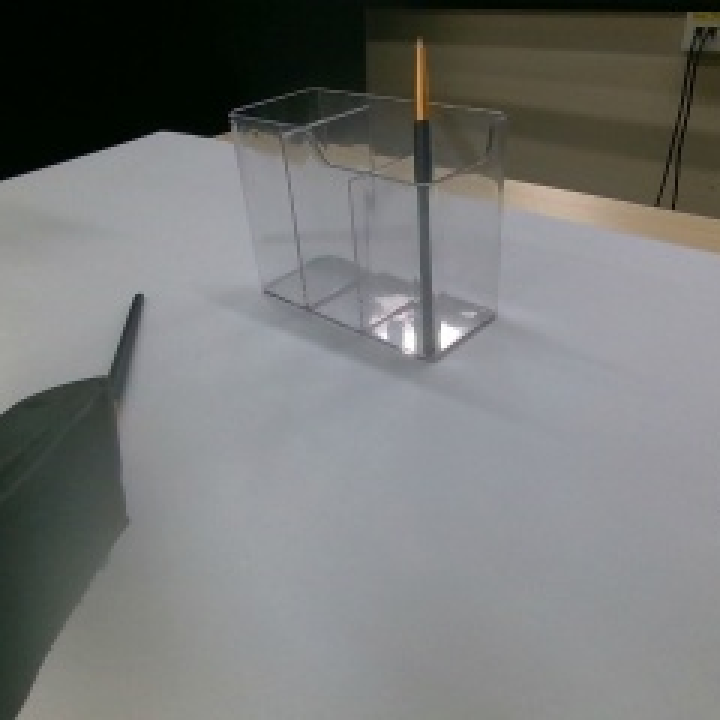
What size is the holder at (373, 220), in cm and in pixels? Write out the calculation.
True size ≈ 11.8 cm
Opposite edges: (359, 331), (370, 97)
Apparent size = sqrt((370 - 359)^2 + (331 - 97)^2) = 234 px
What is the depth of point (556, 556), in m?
0.205
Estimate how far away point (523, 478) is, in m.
0.235
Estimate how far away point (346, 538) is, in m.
0.218
